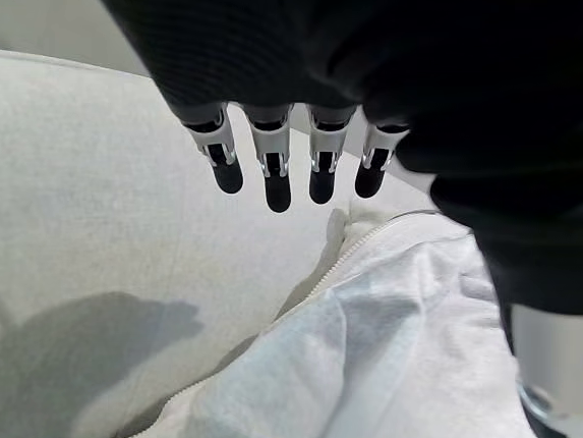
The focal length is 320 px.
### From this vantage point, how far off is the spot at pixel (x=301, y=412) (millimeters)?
I'd say 155 millimeters.

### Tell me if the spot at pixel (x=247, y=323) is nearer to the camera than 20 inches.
yes

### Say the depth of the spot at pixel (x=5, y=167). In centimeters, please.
19 centimeters, roughly.

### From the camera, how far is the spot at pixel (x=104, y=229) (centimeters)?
It's about 21 centimeters away.

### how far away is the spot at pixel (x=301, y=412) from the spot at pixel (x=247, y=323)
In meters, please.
I'd say 0.11 meters.

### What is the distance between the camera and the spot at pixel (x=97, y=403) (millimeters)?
It's 187 millimeters away.

